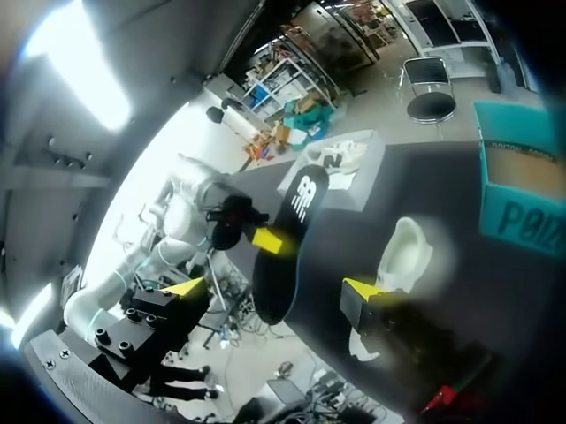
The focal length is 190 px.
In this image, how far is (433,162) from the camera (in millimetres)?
390

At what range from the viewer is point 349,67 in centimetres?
367.6

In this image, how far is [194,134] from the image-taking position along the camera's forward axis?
403.2cm

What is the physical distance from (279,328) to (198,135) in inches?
176.55

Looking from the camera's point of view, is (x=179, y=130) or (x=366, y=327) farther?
(x=179, y=130)

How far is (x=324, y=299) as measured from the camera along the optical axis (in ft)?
1.458

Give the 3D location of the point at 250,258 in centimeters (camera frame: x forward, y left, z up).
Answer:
(82.4, 12.0, -20.0)

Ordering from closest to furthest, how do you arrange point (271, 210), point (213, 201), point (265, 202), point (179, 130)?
point (213, 201)
point (271, 210)
point (265, 202)
point (179, 130)

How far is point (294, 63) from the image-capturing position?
2489mm

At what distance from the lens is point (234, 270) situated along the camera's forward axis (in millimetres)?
2286

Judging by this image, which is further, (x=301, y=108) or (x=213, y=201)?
(x=301, y=108)

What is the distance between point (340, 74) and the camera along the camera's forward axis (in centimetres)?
306.7

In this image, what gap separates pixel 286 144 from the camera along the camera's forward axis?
3.516 m

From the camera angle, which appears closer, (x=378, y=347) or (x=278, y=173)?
(x=378, y=347)

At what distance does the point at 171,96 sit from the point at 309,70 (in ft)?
10.989

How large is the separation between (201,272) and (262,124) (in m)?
4.224

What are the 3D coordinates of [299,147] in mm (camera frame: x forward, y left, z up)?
(3112, -386, 1173)

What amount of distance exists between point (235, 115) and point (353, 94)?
310.7 centimetres

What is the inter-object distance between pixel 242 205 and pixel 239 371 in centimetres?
183.0

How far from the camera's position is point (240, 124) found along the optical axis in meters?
4.672

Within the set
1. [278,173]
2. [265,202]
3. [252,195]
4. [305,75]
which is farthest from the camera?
[305,75]

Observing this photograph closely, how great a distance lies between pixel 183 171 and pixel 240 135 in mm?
4859

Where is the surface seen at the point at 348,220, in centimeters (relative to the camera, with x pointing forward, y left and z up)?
(54.5, -21.7, -1.9)
